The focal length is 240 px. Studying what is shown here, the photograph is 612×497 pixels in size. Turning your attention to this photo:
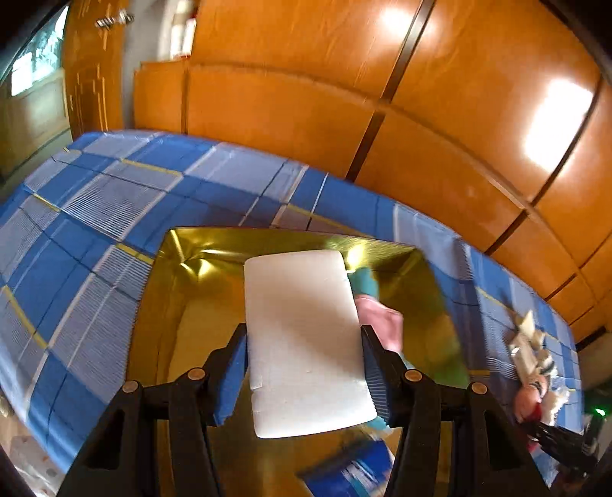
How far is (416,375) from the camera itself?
0.072 meters

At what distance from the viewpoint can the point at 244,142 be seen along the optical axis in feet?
1.391

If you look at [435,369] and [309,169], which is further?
[309,169]

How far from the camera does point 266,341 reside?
0.107 m

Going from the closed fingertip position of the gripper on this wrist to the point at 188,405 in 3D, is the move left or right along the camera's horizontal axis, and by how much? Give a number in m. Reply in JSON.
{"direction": "left", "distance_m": 0.035}

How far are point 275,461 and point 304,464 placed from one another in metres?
0.024

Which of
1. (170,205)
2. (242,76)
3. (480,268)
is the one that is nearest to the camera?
(170,205)

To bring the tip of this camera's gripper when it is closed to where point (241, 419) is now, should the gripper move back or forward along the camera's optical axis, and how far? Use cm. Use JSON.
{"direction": "forward", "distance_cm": 2.6}

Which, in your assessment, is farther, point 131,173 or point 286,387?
point 131,173

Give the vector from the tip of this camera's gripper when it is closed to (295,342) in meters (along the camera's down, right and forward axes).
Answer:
(0.001, -0.004, -0.023)

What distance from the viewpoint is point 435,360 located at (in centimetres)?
20.7

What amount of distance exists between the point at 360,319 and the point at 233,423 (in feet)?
0.449

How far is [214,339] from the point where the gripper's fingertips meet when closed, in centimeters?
10.5

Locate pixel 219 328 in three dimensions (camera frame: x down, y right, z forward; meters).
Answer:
(0.057, -0.077, 0.199)

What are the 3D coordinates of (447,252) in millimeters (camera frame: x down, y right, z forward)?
(-26, 255, 361)

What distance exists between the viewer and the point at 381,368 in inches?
3.18

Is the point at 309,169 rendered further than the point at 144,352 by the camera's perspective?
Yes

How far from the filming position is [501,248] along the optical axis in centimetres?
42.0

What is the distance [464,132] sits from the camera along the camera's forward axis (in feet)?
0.945

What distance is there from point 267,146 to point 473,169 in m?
0.404

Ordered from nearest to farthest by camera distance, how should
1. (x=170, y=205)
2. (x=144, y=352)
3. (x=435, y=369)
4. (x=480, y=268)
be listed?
(x=144, y=352) → (x=435, y=369) → (x=170, y=205) → (x=480, y=268)

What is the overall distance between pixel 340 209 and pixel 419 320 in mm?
195

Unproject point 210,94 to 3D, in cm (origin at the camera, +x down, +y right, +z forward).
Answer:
(-34.4, -18.6, 34.9)

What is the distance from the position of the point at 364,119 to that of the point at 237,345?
39.9 centimetres

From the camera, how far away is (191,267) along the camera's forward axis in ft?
0.742

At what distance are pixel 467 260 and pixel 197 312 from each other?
0.429 m

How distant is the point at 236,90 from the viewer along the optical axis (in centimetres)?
33.9
